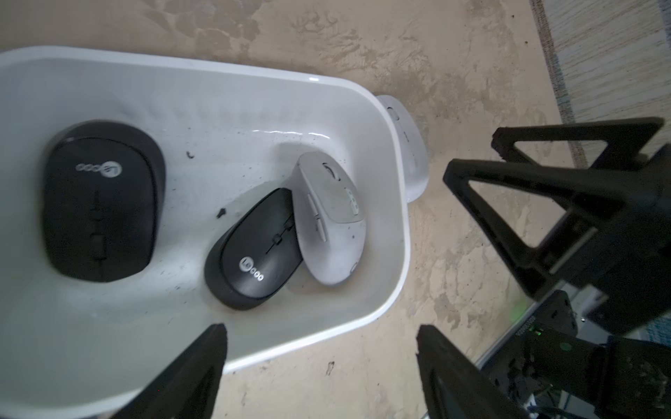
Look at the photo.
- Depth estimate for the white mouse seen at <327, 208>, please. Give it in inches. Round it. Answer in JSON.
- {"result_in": 7}
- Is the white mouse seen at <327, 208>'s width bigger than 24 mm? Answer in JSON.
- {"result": true}
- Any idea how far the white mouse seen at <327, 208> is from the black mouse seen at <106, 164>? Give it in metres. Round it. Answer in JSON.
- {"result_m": 0.14}
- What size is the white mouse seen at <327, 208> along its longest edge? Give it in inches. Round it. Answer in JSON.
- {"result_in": 4}
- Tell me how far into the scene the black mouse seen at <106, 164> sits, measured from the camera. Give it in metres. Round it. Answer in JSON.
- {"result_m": 0.14}
